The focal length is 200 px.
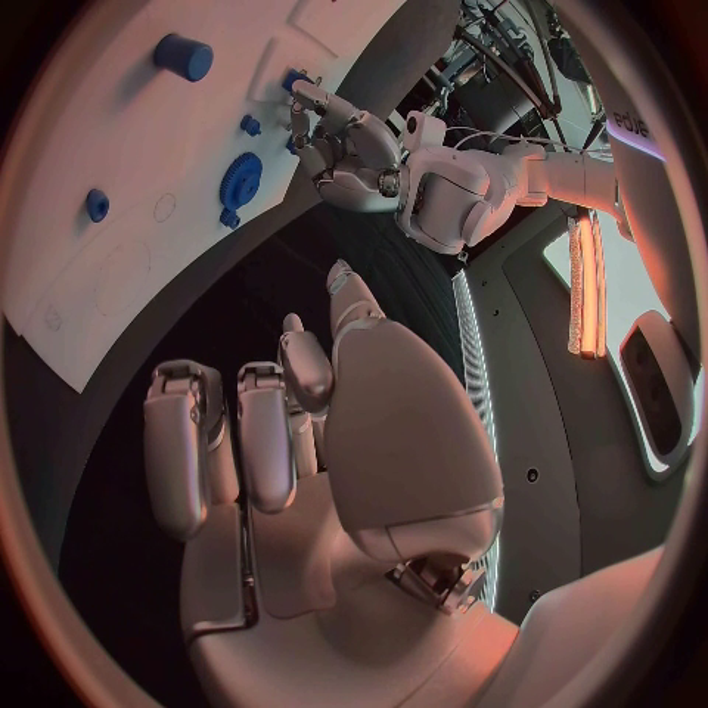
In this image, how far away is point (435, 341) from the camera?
159.2 centimetres

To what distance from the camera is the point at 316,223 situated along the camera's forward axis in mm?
993

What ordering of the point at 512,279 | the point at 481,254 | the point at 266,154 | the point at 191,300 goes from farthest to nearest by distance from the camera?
the point at 481,254 > the point at 512,279 > the point at 191,300 > the point at 266,154

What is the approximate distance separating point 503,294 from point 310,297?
2246mm

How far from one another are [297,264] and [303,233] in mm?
182

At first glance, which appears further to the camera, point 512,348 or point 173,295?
point 512,348

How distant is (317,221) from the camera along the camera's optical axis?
1.008m

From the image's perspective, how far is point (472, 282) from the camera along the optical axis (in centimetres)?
236.3

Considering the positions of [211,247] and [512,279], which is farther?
[512,279]

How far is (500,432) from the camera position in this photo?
1.281 meters

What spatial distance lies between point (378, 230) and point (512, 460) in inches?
71.90

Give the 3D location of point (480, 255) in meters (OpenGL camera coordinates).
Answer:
(1.986, 1.175, -2.471)

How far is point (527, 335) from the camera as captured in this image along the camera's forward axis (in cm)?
141.8

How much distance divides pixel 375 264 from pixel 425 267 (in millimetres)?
1047

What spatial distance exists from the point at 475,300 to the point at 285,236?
235.8 centimetres

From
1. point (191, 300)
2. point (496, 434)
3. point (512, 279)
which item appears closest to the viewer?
point (191, 300)

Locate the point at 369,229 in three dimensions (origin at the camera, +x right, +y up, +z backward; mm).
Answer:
(167, 780, -1443)

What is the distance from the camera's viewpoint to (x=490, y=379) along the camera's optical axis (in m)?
1.575

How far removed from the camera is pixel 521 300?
1.612 m

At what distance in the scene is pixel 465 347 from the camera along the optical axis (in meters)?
2.002

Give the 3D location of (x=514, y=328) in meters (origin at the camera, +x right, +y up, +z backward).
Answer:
(1.655, 0.201, -1.572)

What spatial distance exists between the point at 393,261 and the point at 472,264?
1838mm
